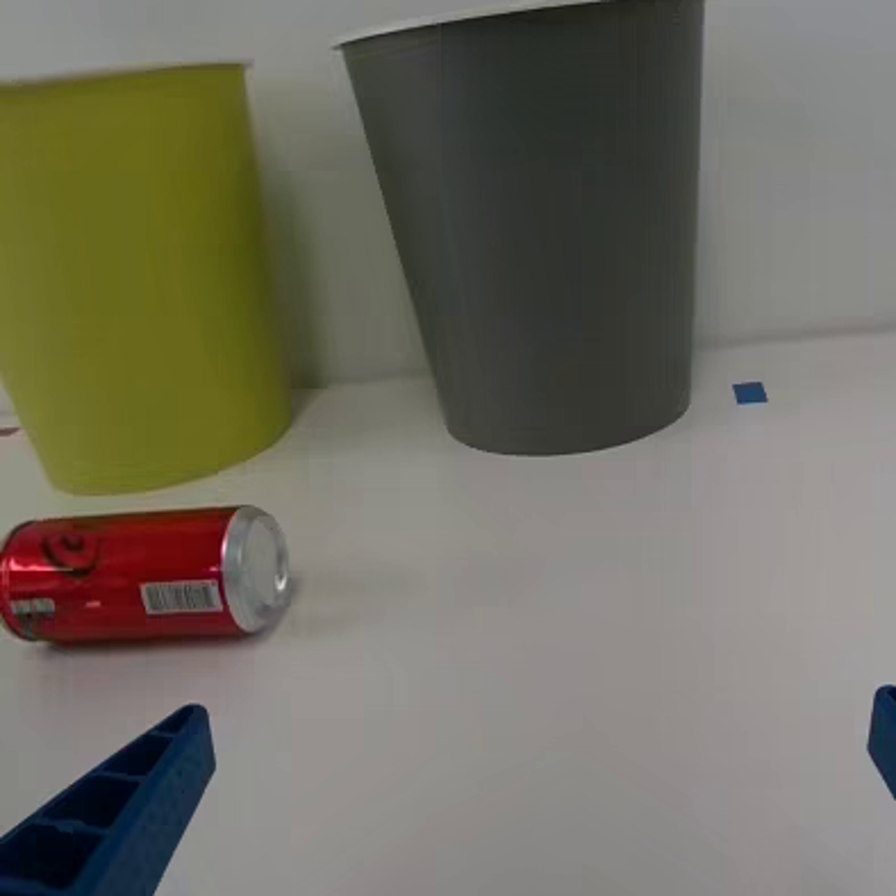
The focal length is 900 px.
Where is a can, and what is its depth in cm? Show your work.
Pixel: (139, 576)
Opposite edges: (141, 513), (148, 642)
Apparent size = √((148 - 141)² + (642 - 513)²) = 129 px
Real size ≈ 5.2 cm
Distance from the camera = focal length × real size / apparent size = 900 × 5.2 / 129 = 36.3 cm
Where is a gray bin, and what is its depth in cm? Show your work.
Pixel: (546, 224)
Opposite edges: (521, 7), (578, 453)
Apparent size = √((578 - 521)² + (453 - 7)²) = 450 px
Real size ≈ 22.9 cm
Distance from the camera = focal length × real size / apparent size = 900 × 22.9 / 450 = 45.8 cm
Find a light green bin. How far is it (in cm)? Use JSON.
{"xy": [139, 276], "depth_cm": 48.2}
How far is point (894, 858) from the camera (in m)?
0.23
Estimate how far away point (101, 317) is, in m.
0.48
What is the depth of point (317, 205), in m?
0.64
